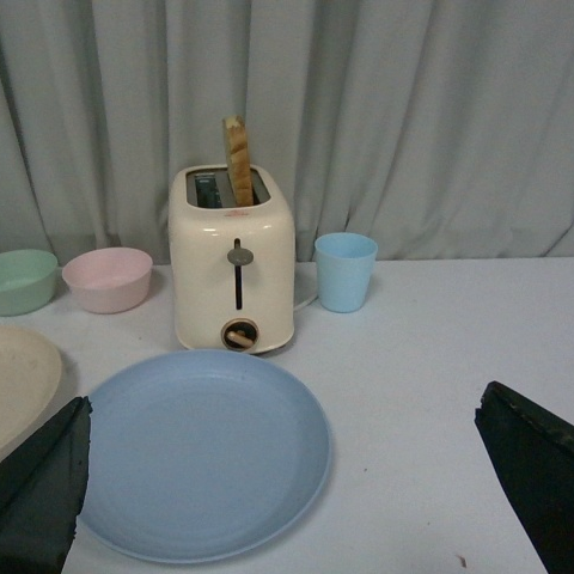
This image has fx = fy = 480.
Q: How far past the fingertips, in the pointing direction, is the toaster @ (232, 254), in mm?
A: 329mm ahead.
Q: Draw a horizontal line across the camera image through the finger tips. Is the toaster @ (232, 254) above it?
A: Yes.
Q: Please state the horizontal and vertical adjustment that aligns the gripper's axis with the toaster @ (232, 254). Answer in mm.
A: Move the gripper 4mm left and 123mm down.
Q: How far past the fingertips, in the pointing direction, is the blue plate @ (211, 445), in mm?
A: 218mm ahead.
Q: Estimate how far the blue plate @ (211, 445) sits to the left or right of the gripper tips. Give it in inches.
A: Looks like 0.9in left.
